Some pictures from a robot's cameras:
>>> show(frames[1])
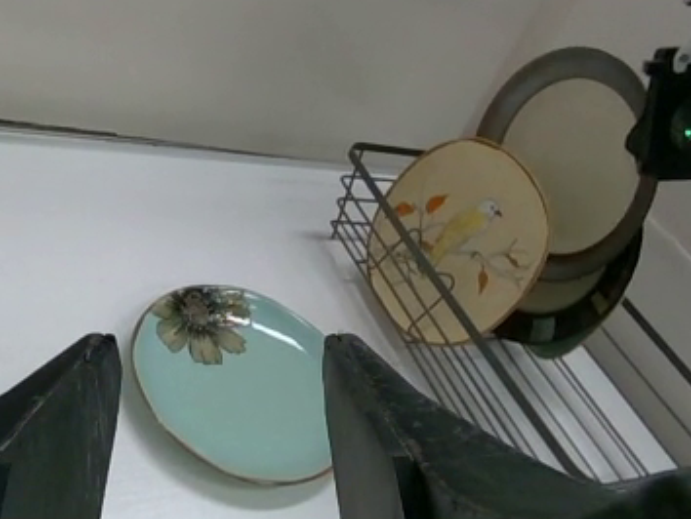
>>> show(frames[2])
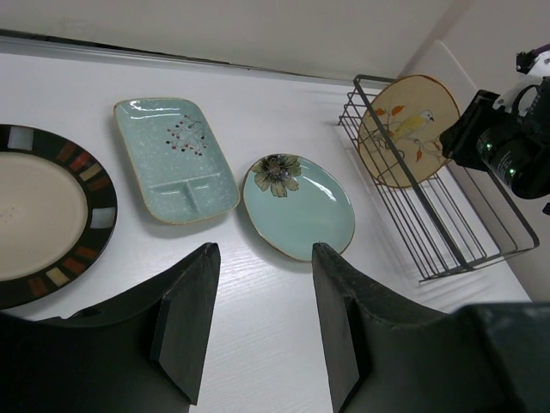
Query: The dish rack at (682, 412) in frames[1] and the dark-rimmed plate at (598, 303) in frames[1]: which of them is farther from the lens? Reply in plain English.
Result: The dish rack, by depth.
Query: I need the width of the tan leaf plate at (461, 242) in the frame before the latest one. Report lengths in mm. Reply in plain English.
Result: Somewhere near 183 millimetres.
